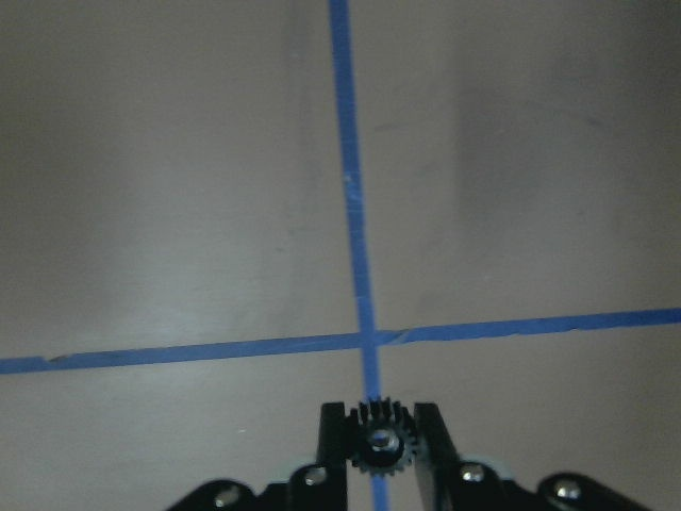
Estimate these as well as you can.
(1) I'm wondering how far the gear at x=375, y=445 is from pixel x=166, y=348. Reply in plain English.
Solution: From pixel x=166, y=348 to the gear at x=375, y=445 it is 0.192m.
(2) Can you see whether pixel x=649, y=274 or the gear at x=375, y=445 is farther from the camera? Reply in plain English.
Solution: Looking at pixel x=649, y=274 and the gear at x=375, y=445, the one further back is pixel x=649, y=274.
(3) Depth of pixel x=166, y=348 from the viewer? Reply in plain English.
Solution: From the lens, pixel x=166, y=348 is about 0.291m away.
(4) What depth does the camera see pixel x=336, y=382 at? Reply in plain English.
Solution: From where the picture was taken, pixel x=336, y=382 is about 0.300m away.
